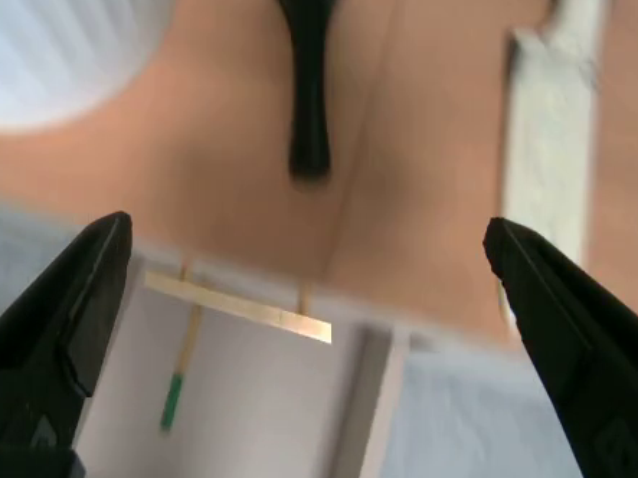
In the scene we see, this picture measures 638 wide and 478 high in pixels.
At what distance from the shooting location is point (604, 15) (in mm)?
309

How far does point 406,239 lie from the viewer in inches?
9.70

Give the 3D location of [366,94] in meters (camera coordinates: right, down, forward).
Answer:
(0.026, -0.081, 0.267)

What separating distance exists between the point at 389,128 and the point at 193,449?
50.2 cm

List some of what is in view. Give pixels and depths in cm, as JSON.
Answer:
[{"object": "spoon", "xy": [308, 82], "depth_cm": 24.6}, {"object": "knife", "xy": [549, 127], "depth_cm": 27.0}, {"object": "holder", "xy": [20, 48], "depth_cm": 17.3}]

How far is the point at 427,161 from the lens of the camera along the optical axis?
0.260 meters

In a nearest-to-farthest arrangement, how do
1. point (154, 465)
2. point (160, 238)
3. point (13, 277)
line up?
point (160, 238) → point (154, 465) → point (13, 277)

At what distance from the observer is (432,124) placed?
26.6 cm

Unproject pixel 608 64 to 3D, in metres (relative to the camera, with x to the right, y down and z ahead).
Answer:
(0.173, -0.105, 0.298)

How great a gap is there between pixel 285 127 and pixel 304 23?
0.056 meters

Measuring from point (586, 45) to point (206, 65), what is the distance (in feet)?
0.735

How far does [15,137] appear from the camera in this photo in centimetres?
22.9

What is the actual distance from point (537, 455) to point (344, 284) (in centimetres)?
92.8

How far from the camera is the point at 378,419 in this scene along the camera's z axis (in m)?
0.485

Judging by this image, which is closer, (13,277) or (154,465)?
(154,465)

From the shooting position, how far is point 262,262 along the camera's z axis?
0.234 meters

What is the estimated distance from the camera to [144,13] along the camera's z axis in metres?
0.220

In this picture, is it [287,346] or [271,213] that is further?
[287,346]
